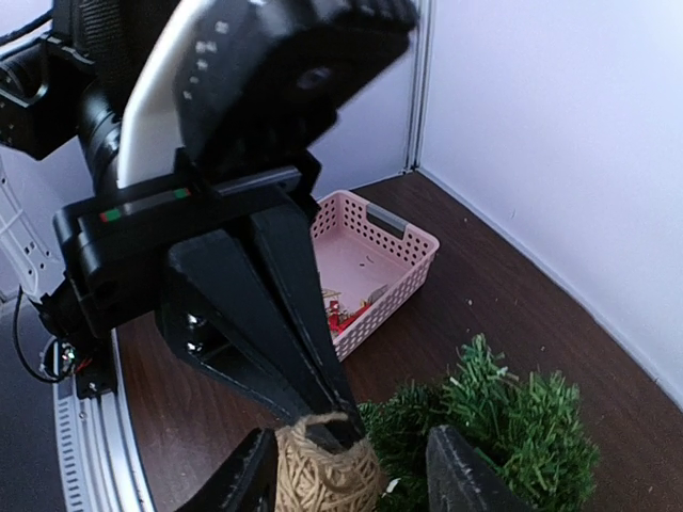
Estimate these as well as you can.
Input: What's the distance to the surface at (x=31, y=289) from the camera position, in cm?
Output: The camera is 32.1 cm from the surface at (x=31, y=289).
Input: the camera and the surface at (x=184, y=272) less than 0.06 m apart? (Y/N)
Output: N.
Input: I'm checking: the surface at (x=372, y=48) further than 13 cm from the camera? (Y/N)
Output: N.
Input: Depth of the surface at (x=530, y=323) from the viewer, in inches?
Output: I'd estimate 20.2 in.
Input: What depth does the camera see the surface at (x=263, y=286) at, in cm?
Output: Somewhere near 10.2 cm.
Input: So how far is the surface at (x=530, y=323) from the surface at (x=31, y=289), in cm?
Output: Best guess: 70.2 cm.
